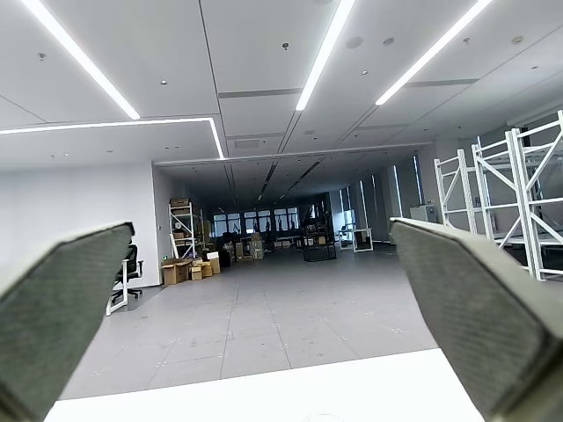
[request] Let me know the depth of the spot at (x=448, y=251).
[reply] approximately 2.5 in
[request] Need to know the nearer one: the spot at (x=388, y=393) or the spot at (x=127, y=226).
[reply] the spot at (x=127, y=226)
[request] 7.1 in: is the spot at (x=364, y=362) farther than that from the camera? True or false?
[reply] true
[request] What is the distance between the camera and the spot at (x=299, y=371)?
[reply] approximately 17.3 in
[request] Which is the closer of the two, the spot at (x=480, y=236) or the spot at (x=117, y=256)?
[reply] the spot at (x=480, y=236)
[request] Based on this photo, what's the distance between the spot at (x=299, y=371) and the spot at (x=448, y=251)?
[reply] approximately 17.6 in
